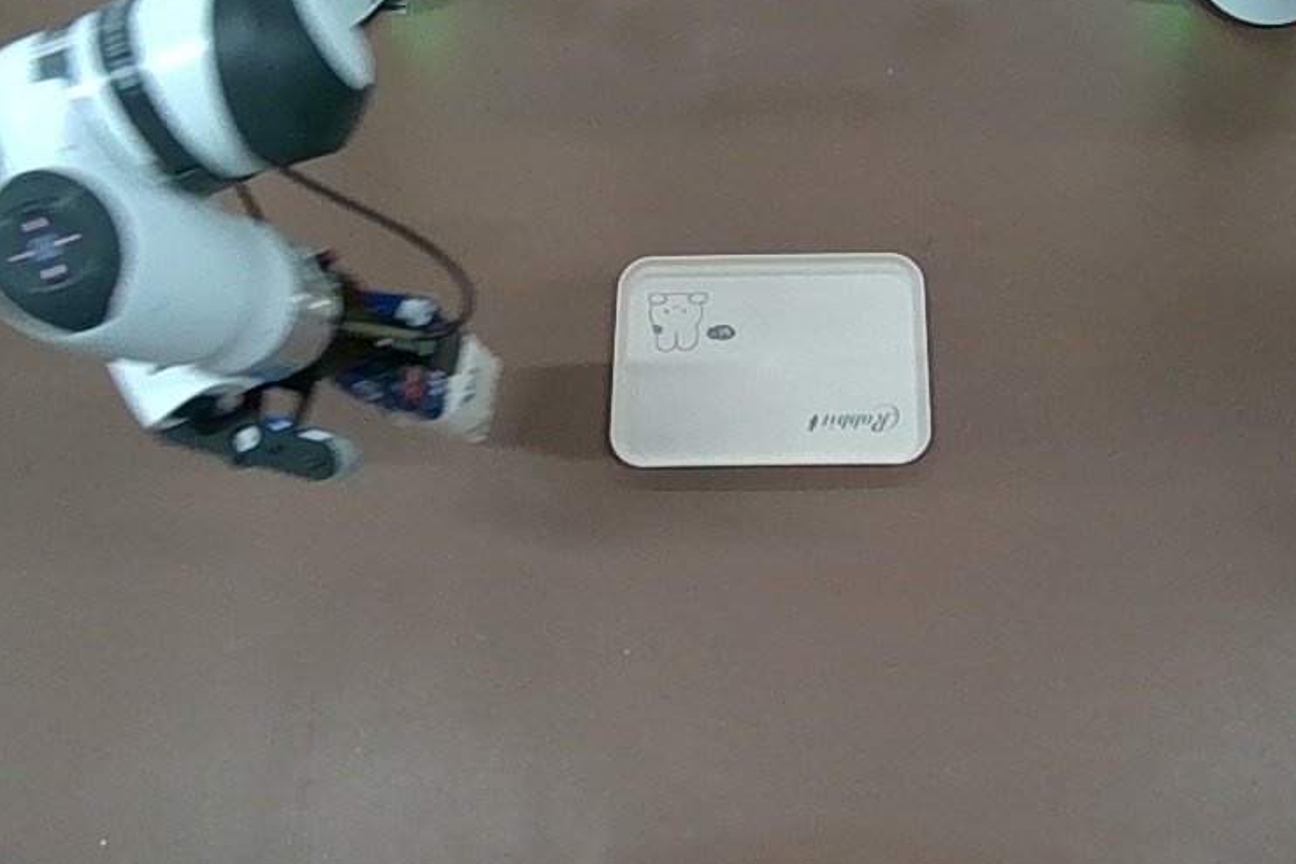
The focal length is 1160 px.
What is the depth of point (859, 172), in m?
1.216
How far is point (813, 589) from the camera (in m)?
1.060
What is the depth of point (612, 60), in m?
1.270
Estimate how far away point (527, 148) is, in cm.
123.8
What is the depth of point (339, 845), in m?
0.992
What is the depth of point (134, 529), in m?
1.096
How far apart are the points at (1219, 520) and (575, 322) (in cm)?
64.8
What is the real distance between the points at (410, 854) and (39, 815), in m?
0.330
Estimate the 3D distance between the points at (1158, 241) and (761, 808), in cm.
67.3
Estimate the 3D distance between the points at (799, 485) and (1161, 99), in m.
0.576
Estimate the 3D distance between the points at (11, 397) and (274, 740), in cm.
44.8
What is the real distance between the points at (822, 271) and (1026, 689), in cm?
44.5
